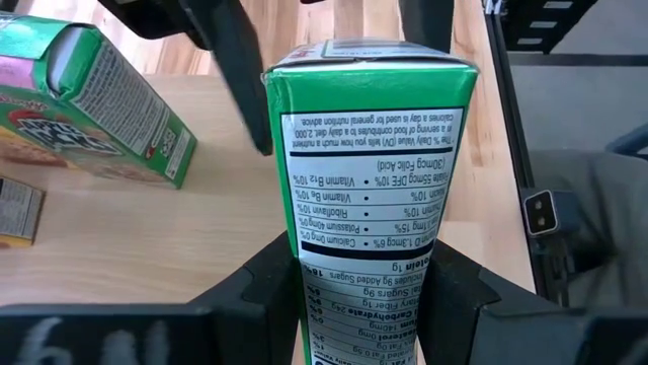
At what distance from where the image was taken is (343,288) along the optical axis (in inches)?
3.19

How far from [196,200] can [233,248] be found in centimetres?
4.7

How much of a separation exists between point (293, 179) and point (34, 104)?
14.9 centimetres

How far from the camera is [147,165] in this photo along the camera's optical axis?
20.6 centimetres

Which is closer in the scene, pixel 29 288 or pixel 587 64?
pixel 29 288

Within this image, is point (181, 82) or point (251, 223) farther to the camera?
point (181, 82)

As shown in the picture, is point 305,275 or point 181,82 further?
point 181,82

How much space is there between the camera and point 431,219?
0.074 meters

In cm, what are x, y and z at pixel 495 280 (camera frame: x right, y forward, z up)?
(3.6, 6.9, -2.0)

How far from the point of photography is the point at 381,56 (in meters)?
0.064

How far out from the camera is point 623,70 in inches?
59.18

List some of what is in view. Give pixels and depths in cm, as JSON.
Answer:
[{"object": "green cereal box", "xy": [371, 152], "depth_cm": 6.7}]

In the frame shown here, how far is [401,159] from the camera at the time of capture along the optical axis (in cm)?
6.8

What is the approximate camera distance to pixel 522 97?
146.1 centimetres

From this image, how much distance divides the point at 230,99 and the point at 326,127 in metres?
0.230

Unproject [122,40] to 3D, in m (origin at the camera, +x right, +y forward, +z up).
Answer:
(-0.304, 0.483, 0.216)

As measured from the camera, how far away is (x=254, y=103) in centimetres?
11.0

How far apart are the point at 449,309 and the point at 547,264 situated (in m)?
0.369
